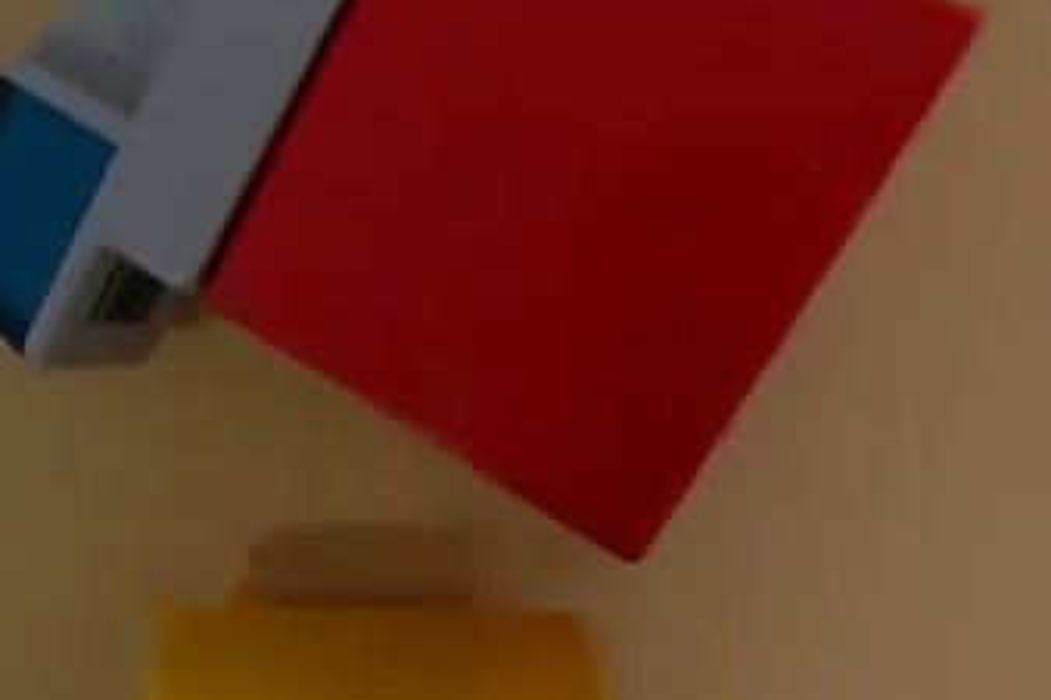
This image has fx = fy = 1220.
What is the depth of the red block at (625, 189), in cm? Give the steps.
Physical size ≈ 3.0 cm
Endpoints: (336, 30), (810, 291)
Size in the image = √((810 - 336)² + (291 - 30)²) = 541 px
Distance from the camera = focal length × physical size / size in the image = 1220 × 3.0 / 541 = 6.8 cm
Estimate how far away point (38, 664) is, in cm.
10.3
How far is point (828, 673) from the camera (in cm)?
10.8
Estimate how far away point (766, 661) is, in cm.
10.8
